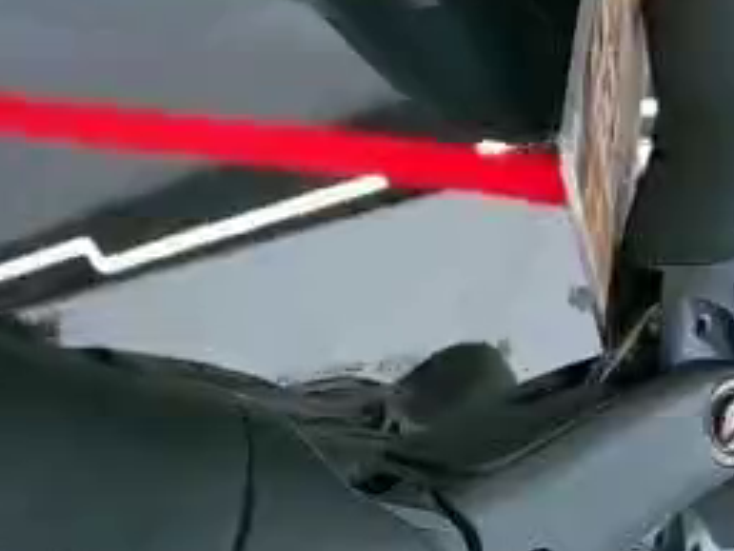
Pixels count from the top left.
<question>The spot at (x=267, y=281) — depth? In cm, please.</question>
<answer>458.3 cm from the camera.</answer>
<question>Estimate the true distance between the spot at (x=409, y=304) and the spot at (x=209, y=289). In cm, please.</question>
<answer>Around 102.5 cm.</answer>
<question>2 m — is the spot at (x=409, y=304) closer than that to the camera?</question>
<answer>no</answer>
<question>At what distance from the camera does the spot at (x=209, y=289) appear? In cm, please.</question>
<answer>Approximately 481.4 cm.</answer>
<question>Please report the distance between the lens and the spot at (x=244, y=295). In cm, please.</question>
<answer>About 466.4 cm.</answer>
